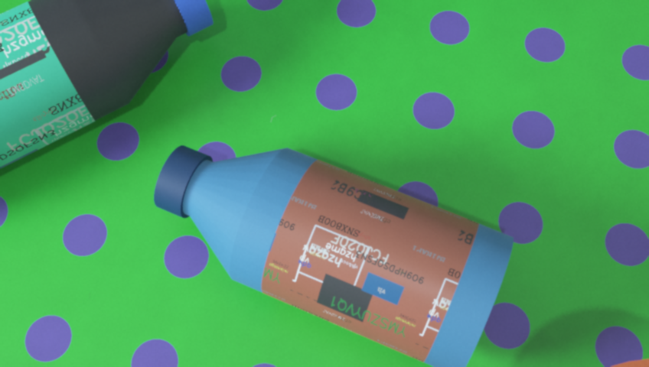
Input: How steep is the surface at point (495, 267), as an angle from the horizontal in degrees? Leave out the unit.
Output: 13
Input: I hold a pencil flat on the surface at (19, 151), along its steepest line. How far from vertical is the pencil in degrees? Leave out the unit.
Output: 7
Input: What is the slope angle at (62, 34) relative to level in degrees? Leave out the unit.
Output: 15
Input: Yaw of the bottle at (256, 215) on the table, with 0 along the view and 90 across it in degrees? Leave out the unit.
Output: 65
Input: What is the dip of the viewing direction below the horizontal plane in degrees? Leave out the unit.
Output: 68
